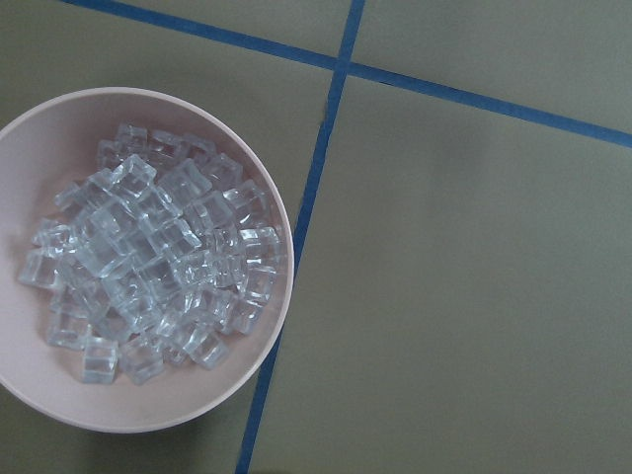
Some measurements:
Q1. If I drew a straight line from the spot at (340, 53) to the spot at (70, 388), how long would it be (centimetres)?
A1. The Euclidean distance from the spot at (340, 53) to the spot at (70, 388) measures 30.6 centimetres.

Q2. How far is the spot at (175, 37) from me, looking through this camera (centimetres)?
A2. The camera sees the spot at (175, 37) at a depth of 35.2 centimetres.

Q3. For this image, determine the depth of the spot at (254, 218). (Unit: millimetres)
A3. Relative to the camera, the spot at (254, 218) sits at a depth of 311 millimetres.

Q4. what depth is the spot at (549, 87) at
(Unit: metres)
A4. Relative to the camera, the spot at (549, 87) sits at a depth of 0.361 metres.

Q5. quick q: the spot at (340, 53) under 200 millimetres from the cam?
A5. No

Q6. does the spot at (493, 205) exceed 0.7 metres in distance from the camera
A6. No

